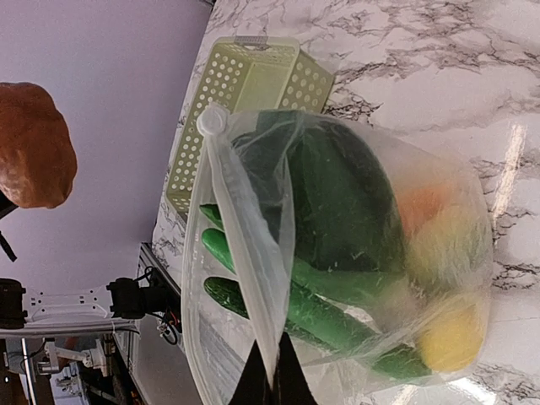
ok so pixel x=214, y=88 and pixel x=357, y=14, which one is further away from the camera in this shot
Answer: Pixel x=214, y=88, by depth.
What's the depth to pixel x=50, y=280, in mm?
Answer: 637 mm from the camera.
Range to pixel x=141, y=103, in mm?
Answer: Close to 683 mm.
